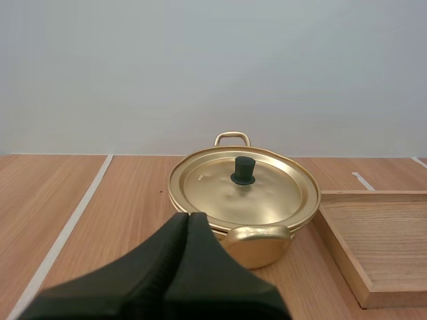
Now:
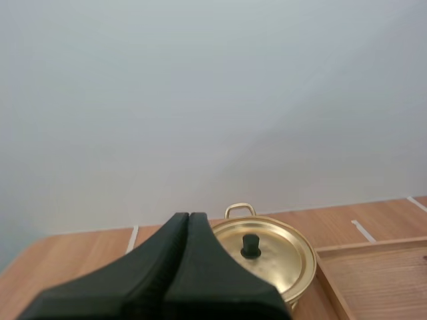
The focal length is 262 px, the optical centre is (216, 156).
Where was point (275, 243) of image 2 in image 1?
[272, 173]
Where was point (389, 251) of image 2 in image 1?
[393, 202]
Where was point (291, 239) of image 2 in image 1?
[291, 173]
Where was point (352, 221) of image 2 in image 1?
[353, 173]
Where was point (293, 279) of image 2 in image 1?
[292, 210]
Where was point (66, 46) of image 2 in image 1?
out of view
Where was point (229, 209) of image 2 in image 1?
[221, 136]
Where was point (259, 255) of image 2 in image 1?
[252, 181]
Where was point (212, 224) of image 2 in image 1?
[197, 160]
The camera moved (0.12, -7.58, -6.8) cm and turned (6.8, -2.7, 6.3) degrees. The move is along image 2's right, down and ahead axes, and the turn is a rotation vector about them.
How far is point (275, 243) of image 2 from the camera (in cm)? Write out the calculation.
In image 1: (272, 173)
Lens distortion: small
With the camera's turn undone = (272, 173) rotated by (-6.8, 2.7, -6.3) degrees = (289, 198)
Shift in y = 198 - 243 = -45 px
Pixels from centre = 198 - 156 = 42 px
Depth = (focal length * move down - pixels from centre * move ahead) / shift = (262 * (-7.58) - 42 * (-6.8)) / (-45) = (-1985.96 - (-285.6)) / (-45) = -1700.36 / (-45) = 37.8 cm
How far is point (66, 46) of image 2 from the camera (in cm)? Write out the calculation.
In image 1: out of view, so can't triangulate
Depth by eye ≈ 42.3 cm
